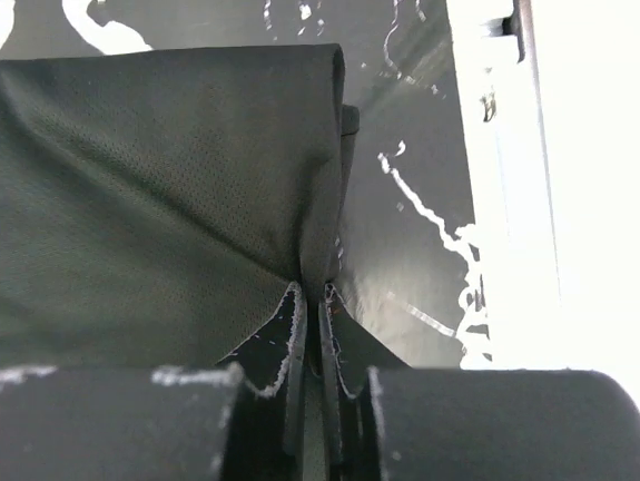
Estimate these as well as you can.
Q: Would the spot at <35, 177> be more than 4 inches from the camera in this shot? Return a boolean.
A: true
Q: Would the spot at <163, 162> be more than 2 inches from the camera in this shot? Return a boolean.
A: true
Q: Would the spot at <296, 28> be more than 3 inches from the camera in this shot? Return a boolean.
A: true
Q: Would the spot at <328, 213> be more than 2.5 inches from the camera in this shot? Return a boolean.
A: true
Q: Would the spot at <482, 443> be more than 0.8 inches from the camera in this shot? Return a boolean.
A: true
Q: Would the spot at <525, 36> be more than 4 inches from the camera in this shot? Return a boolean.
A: true
